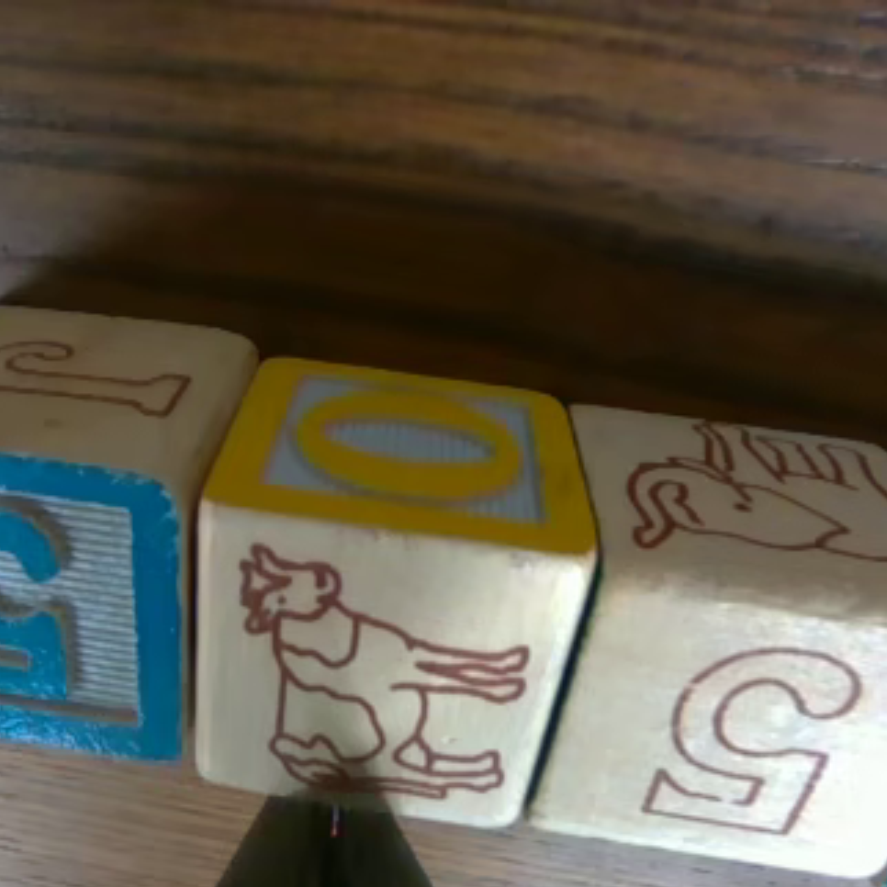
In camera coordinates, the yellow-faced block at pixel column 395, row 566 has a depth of 6.5 cm.
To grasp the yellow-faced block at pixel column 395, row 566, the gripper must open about 2.8 cm.
